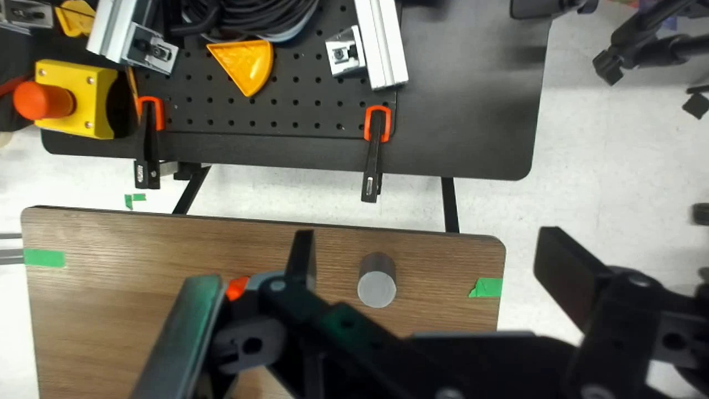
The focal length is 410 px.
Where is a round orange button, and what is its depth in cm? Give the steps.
Location: (41, 101)
Edge pixels: (44, 85), (44, 118)
Size in pixels = 118 - 85 = 33 px
True size ≈ 3.6 cm
Depth = focal length × true size / size in pixels = 410 × 3.6 / 33 = 44.7 cm
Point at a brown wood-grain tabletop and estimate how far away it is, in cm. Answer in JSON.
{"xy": [138, 244], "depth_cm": 52.8}
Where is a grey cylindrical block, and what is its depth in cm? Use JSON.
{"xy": [376, 288], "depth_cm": 44.3}
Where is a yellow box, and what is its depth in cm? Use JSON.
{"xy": [91, 105], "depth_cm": 47.3}
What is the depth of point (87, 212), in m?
0.53
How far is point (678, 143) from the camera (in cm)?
108.4
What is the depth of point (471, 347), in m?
0.09
